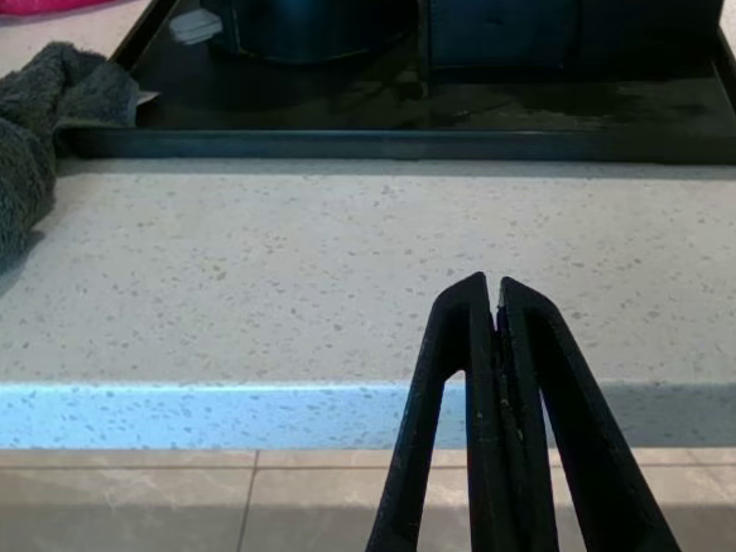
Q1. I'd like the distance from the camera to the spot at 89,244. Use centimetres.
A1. Approximately 40.0 centimeters.

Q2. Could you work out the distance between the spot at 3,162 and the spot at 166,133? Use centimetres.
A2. Roughly 8.9 centimeters in a straight line.

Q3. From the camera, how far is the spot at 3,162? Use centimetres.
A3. About 37.5 centimeters.

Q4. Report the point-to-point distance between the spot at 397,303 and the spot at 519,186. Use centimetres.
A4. Roughly 10.2 centimeters.

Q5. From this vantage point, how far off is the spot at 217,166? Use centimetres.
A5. About 44.4 centimeters.

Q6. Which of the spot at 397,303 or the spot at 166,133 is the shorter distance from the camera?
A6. The spot at 397,303.

